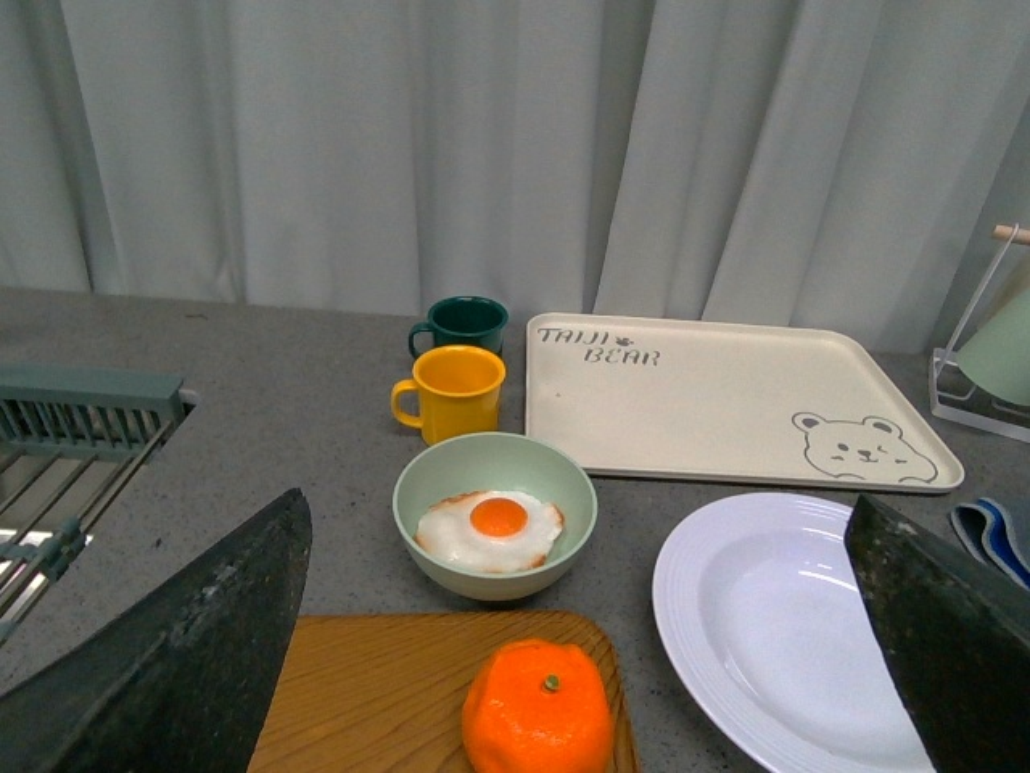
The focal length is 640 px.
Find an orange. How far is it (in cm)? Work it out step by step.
Pixel: (535, 712)
Edges: (464, 706), (607, 706)
Size in pixels = 607 - 464 = 143 px
Real size ≈ 6.8 cm
Distance = focal length * real size / size in pixels = 640 * 6.8 / 143 = 30.4 cm
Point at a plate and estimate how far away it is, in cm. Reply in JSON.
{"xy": [760, 611], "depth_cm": 42.1}
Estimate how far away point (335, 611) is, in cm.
40.8
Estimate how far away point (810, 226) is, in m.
0.660
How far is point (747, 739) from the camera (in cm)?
31.8
